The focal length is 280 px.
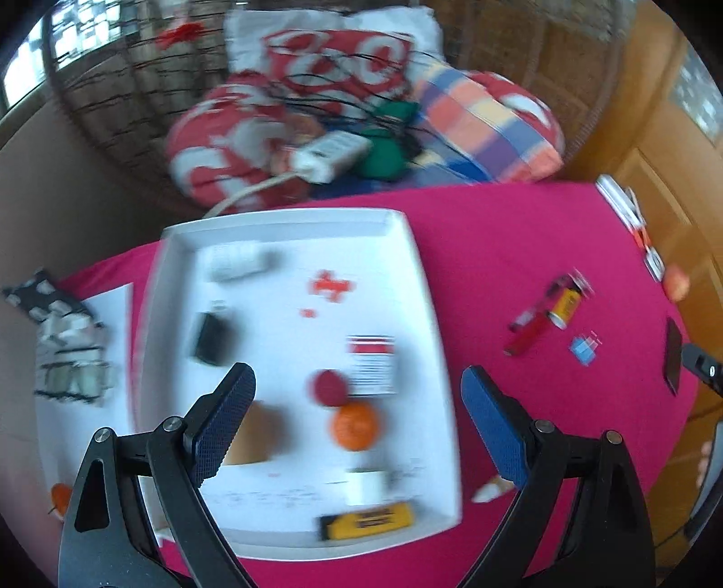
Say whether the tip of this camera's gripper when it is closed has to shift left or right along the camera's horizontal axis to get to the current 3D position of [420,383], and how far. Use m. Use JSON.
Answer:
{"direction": "right", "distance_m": 0.056}

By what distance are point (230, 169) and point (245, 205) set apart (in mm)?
49

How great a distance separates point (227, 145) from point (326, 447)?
13.34 inches

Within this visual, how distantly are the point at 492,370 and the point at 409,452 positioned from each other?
0.118 meters

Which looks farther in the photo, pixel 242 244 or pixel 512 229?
pixel 512 229

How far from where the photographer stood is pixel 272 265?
27.9 centimetres

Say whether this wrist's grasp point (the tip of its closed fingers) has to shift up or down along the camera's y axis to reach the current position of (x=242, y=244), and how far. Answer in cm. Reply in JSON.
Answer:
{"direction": "up", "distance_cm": 8.4}

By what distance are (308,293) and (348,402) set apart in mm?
115

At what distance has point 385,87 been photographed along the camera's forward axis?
0.531m

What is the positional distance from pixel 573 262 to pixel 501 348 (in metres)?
0.219

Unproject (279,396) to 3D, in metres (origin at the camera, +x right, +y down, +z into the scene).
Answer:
(-0.067, 0.087, 0.221)

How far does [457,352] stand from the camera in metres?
0.258

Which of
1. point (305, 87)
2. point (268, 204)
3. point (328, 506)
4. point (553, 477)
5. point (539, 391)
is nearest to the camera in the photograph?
point (553, 477)

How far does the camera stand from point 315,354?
0.796 feet

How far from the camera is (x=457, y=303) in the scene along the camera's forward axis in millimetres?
283

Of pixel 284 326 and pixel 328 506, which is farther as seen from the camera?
pixel 284 326

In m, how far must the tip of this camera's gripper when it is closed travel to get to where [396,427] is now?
0.123

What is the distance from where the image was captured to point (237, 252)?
24.4 centimetres

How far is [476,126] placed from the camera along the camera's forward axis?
0.421m

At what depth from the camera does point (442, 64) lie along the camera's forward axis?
467 millimetres

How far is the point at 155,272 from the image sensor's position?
22.0 centimetres

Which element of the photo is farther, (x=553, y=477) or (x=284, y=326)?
(x=284, y=326)

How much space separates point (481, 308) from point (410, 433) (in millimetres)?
152

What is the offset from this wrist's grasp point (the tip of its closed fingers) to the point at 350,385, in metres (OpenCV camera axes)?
(-0.005, 0.032, 0.072)

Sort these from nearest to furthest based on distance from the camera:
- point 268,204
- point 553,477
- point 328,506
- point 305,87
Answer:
point 553,477, point 328,506, point 268,204, point 305,87

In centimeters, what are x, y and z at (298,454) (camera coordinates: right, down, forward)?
(-4.9, 13.1, 20.0)

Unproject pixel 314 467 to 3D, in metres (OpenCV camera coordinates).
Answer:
(-0.036, 0.142, 0.196)
